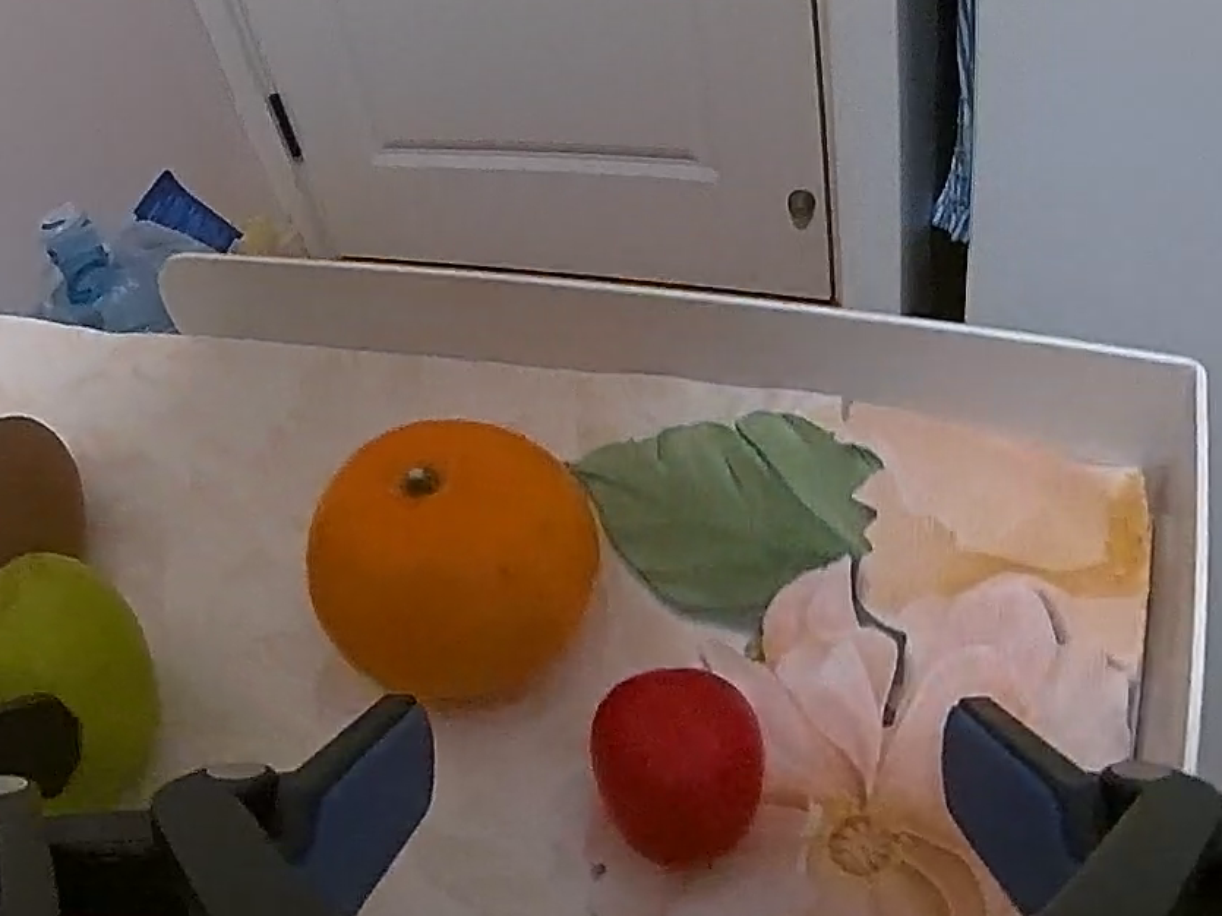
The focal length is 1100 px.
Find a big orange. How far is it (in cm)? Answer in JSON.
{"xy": [450, 539], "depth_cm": 19.6}
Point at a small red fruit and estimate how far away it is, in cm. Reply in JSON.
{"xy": [678, 744], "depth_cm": 18.0}
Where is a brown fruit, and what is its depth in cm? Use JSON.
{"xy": [3, 486], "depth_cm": 23.6}
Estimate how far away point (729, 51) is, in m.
1.156
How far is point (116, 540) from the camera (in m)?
0.260
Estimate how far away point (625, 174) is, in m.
1.341
